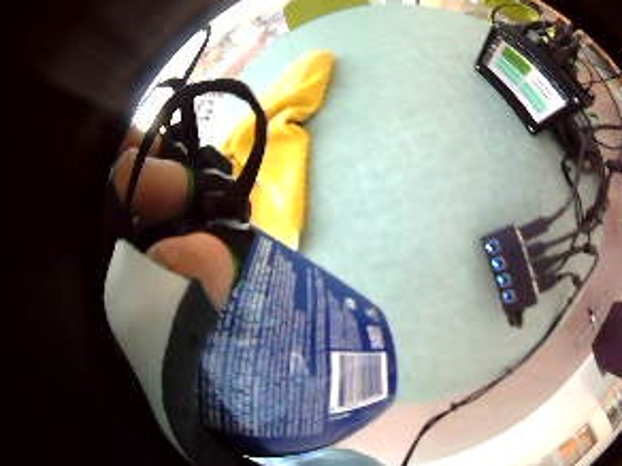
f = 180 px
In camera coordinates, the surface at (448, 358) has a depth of 0.138 m.
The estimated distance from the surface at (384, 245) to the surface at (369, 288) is 0.056 m.
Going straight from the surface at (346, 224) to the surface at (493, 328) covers 0.227 m.
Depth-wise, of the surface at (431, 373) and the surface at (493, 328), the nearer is the surface at (493, 328).
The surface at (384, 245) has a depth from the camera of 0.176 m.
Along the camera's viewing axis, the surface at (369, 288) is 0.192 m out.
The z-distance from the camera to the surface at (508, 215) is 0.093 m.
